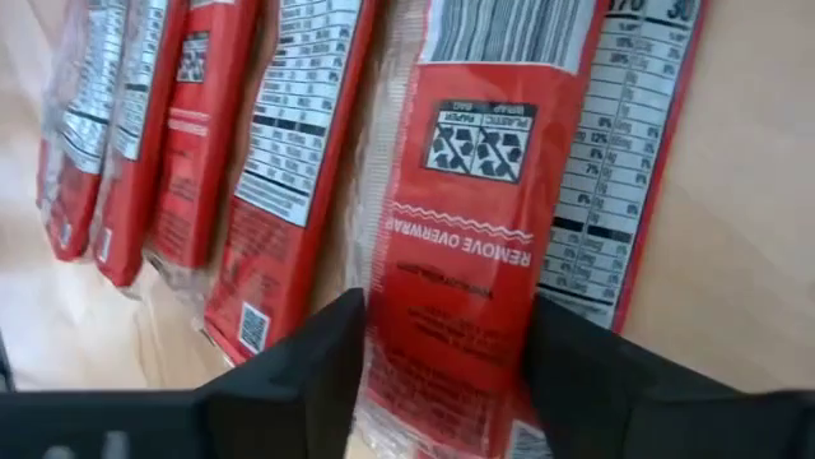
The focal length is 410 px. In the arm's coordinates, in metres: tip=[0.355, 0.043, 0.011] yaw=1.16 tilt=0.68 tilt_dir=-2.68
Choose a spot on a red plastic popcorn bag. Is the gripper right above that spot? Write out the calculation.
Red plastic popcorn bag: pixel (303, 94)
Where the gripper would land: (442, 301)
Gap right in the image: about -0.036 m
Gap up in the image: about 0.058 m
Image right, in the arm's axes = (cos(yaw), sin(yaw)) = (cos(1.16), sin(1.16)) = (0.399, 0.917)
Image up, in the arm's axes = (-sin(yaw), cos(yaw)) = (-0.917, 0.399)
Move = gap right * image right + gap up * image up = -0.036 * (0.399, 0.917) + 0.058 * (-0.917, 0.399) = (-0.068, -0.010) m
Goal = tip + move = (0.355, 0.043) + (-0.068, -0.010) = (0.287, 0.033) m
Length of the move = sqrt((-0.068)^2 + (-0.010)^2) = 0.069 m
Lined up (within 0.02 m)? 0.069 >= 0.02, so no
